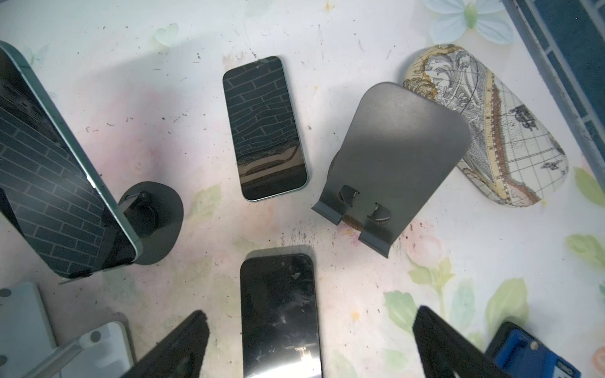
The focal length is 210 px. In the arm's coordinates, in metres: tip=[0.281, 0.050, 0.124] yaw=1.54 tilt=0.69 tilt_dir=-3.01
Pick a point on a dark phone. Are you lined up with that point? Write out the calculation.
Dark phone: at (280, 328)
Going straight down, the gripper lands at: (321, 279)
Gap right in the picture ≈ -0.038 m
Gap up in the picture ≈ -0.039 m
Picture right, in the arm's axes = (cos(yaw), sin(yaw)) = (cos(1.54), sin(1.54)) = (0.031, 1.000)
Picture up, in the arm's axes = (-sin(yaw), cos(yaw)) = (-1.000, 0.031)
Move = gap right * picture right + gap up * picture up = -0.038 * (0.031, 1.000) + (-0.039) * (-1.000, 0.031) = (0.038, -0.039) m
Target = tip + move = (0.281, 0.050) + (0.038, -0.039) = (0.319, 0.011) m
Length of the move = sqrt(0.038^2 + (-0.039)^2) = 0.054 m
Lined up (within 0.02 m)? 0.054 >= 0.02, so no
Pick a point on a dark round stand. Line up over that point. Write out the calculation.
Dark round stand: at (152, 202)
Going straight down, the gripper lands at: (321, 279)
Gap right in the picture ≈ -0.185 m
Gap up in the picture ≈ 0.074 m
Picture right, in the arm's axes = (cos(yaw), sin(yaw)) = (cos(1.54), sin(1.54)) = (0.031, 1.000)
Picture up, in the arm's axes = (-sin(yaw), cos(yaw)) = (-1.000, 0.031)
Move = gap right * picture right + gap up * picture up = -0.185 * (0.031, 1.000) + 0.074 * (-1.000, 0.031) = (-0.080, -0.183) m
Target = tip + move = (0.281, 0.050) + (-0.080, -0.183) = (0.201, -0.133) m
Length of the move = sqrt((-0.080)^2 + (-0.183)^2) = 0.200 m
Lined up already (within 0.02 m)? 0.200 >= 0.02, so no
